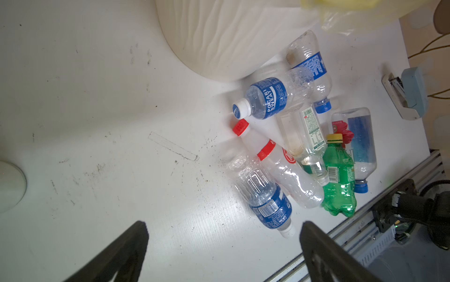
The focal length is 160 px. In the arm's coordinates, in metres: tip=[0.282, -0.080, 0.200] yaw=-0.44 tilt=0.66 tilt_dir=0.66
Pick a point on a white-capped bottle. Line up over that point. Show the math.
White-capped bottle: at (268, 98)
Going straight down, the gripper lands at: (188, 184)
Error right in the image ~ 0.115 m
Error up in the image ~ 0.133 m
Image right, in the arm's axes = (cos(yaw), sin(yaw)) = (cos(-0.44), sin(-0.44)) = (0.905, -0.426)
Image up, in the arm's axes = (-sin(yaw), cos(yaw)) = (0.426, 0.905)
Move = error right * image right + error up * image up = 0.115 * (0.905, -0.426) + 0.133 * (0.426, 0.905) = (0.161, 0.071) m
New position = tip + move = (0.282, -0.080) + (0.161, 0.071) = (0.443, -0.009) m
Length of the move = sqrt(0.161**2 + 0.071**2) = 0.176 m
Lined up to begin with (within 0.02 m)? 0.176 >= 0.02, so no
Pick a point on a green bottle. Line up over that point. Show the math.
Green bottle: at (338, 180)
Going straight down, the gripper lands at: (188, 184)
Error right in the image ~ 0.292 m
Error up in the image ~ 0.000 m
Image right, in the arm's axes = (cos(yaw), sin(yaw)) = (cos(-0.44), sin(-0.44)) = (0.905, -0.426)
Image up, in the arm's axes = (-sin(yaw), cos(yaw)) = (0.426, 0.905)
Move = error right * image right + error up * image up = 0.292 * (0.905, -0.426) + 0.000 * (0.426, 0.905) = (0.264, -0.124) m
New position = tip + move = (0.282, -0.080) + (0.264, -0.124) = (0.546, -0.204) m
Length of the move = sqrt(0.264**2 + (-0.124)**2) = 0.292 m
Lined up to begin with (within 0.02 m)? 0.292 >= 0.02, so no
